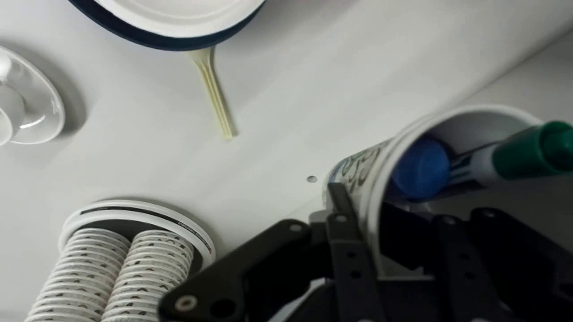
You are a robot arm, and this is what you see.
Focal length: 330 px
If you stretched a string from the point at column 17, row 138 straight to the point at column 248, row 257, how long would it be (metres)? Approximately 0.406m.
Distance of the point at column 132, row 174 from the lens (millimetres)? Approximately 438mm.
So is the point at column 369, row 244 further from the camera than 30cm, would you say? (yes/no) No.
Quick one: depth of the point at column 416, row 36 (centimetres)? Approximately 32.7cm.
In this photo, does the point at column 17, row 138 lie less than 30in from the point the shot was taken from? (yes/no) Yes.
